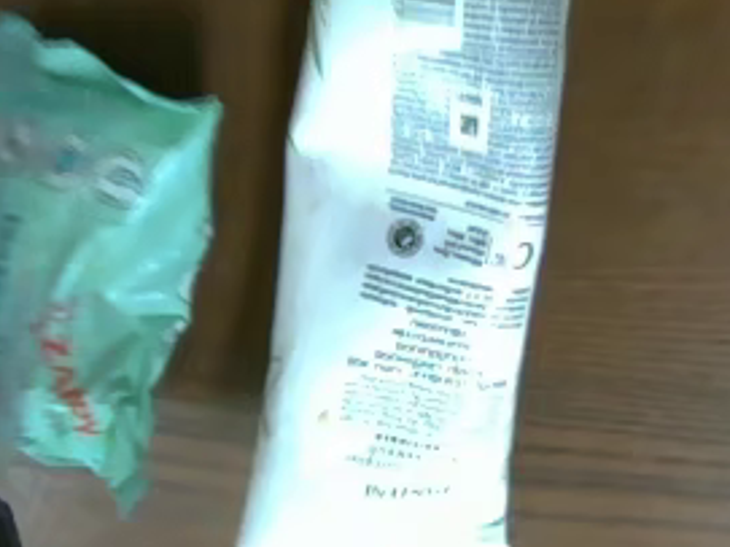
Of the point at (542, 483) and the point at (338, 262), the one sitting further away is the point at (542, 483).
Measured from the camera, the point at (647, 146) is 20 cm away.
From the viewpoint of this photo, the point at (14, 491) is 30 cm away.
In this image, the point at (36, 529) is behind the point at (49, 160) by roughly 9 cm.
